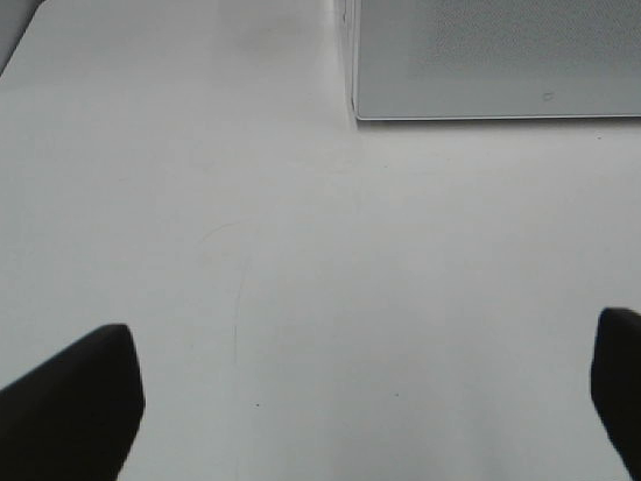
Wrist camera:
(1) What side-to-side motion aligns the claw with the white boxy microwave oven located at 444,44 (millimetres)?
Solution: Right: 67 millimetres
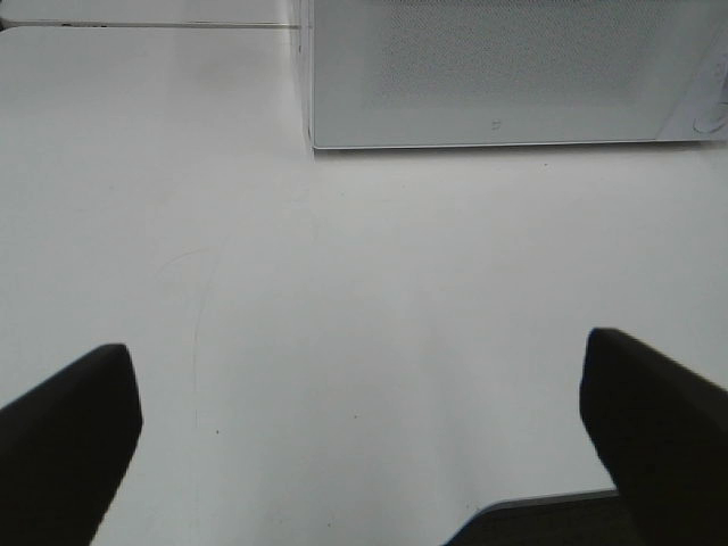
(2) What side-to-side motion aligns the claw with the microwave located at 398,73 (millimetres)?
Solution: Right: 36 millimetres
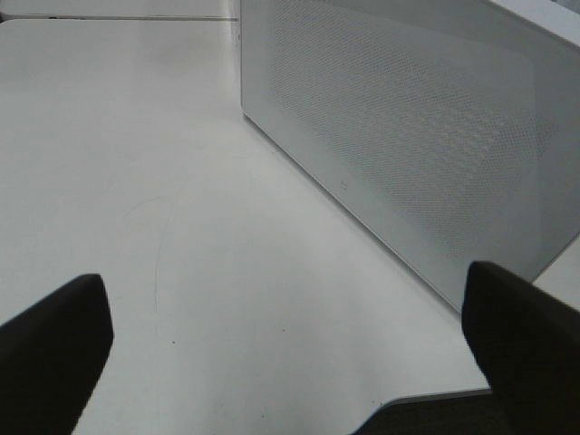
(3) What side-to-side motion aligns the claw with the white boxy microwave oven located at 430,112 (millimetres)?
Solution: Right: 101 millimetres
